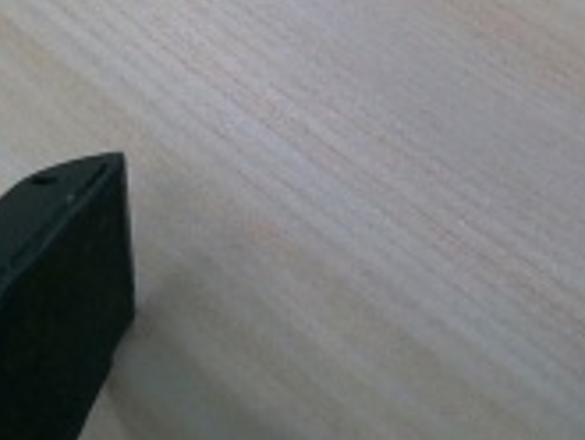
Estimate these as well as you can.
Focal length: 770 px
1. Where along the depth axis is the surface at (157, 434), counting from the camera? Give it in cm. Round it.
10 cm
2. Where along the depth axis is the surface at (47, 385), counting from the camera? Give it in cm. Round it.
7 cm
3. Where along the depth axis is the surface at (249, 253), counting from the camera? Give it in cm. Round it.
11 cm
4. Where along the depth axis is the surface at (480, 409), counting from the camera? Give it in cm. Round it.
10 cm
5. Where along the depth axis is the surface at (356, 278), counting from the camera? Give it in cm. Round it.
11 cm
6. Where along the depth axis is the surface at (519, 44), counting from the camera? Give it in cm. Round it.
12 cm
